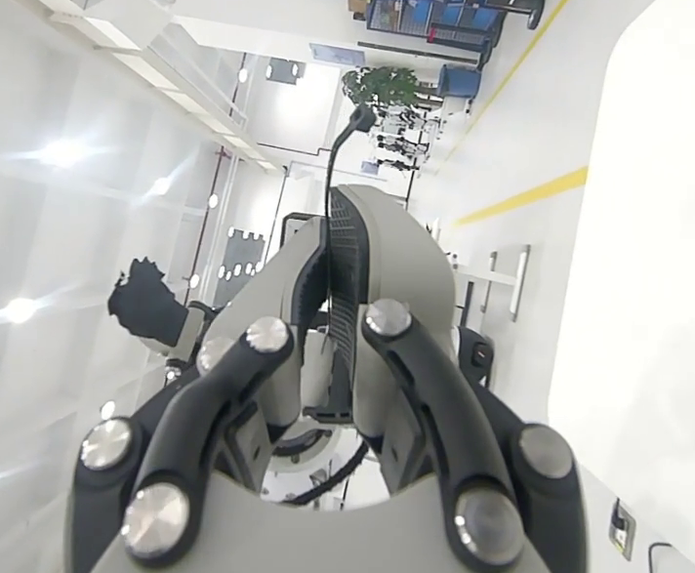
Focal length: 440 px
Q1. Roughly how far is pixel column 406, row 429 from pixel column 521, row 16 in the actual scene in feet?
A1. 15.8

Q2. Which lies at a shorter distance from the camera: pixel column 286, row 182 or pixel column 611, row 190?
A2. pixel column 611, row 190

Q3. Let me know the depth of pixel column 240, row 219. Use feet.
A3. 27.4

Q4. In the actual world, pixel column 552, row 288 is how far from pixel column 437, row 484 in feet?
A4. 8.5

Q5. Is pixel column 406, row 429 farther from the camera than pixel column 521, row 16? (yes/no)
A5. No

